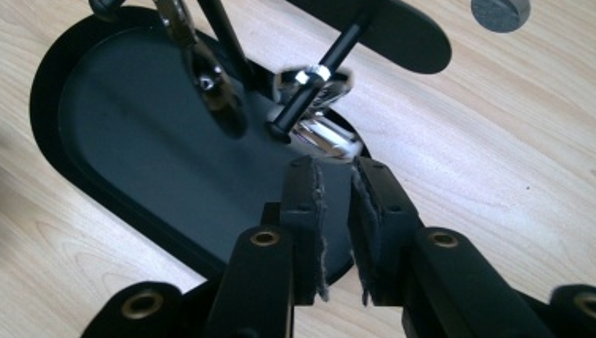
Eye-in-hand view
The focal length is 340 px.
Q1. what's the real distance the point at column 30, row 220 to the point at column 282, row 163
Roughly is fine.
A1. It's about 218 millimetres.

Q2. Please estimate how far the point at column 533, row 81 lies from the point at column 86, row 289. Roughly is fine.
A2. 406 millimetres or so.

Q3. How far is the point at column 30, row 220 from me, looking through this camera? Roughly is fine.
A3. About 292 millimetres from the camera.

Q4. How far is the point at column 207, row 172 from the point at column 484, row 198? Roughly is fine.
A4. My estimate is 224 millimetres.

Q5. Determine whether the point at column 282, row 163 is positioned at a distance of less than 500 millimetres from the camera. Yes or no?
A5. Yes

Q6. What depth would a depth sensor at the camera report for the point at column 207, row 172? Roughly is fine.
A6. 286 millimetres from the camera.

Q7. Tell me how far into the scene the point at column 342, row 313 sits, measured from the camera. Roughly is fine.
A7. Estimated at 262 millimetres.

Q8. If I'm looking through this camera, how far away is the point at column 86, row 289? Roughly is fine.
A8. Depth: 279 millimetres.

